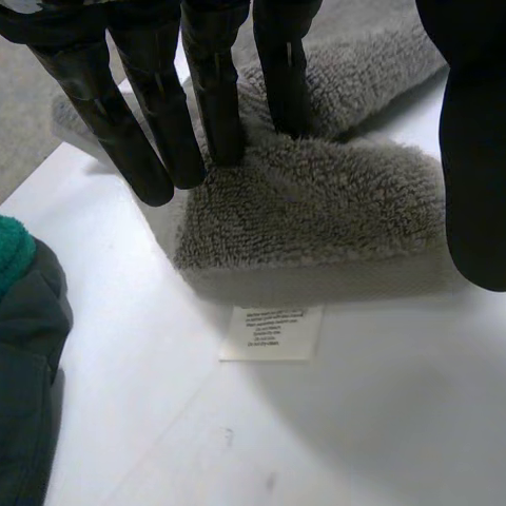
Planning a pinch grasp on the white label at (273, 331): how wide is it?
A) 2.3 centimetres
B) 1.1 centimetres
A
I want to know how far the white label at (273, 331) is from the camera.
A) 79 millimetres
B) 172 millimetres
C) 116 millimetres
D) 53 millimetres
B
